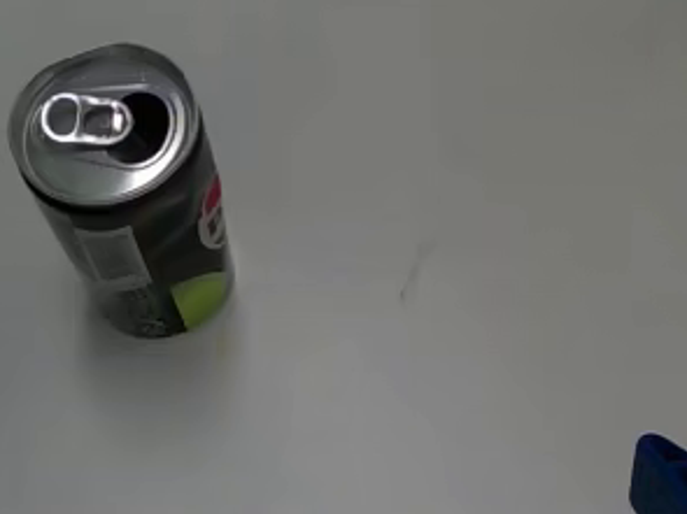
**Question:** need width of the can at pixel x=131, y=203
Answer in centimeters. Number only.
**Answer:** 4.9

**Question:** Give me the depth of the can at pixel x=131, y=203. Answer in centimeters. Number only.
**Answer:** 24.2

